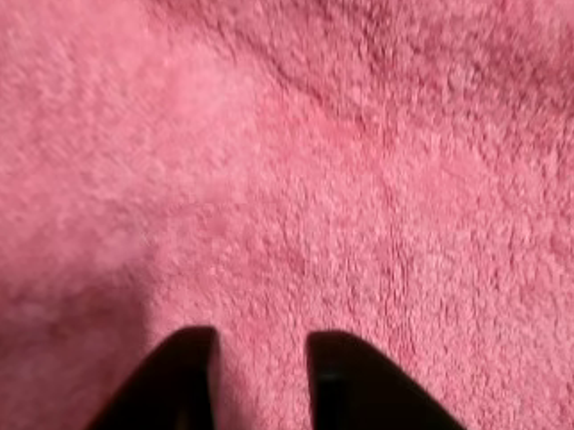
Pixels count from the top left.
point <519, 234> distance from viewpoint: 6 inches
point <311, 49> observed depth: 6 inches
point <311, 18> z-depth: 5 inches
